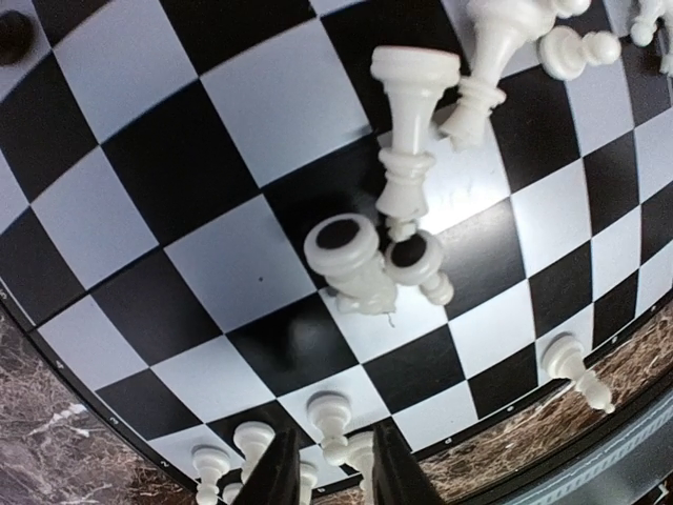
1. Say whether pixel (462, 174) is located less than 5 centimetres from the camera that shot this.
No.
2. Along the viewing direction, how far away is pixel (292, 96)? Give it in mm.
80 millimetres.
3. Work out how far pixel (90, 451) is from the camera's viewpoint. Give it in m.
0.147 metres.
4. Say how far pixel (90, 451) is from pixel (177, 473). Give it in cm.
6.3 centimetres.
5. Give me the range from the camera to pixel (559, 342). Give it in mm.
123 millimetres.
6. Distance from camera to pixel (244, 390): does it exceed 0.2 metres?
No.
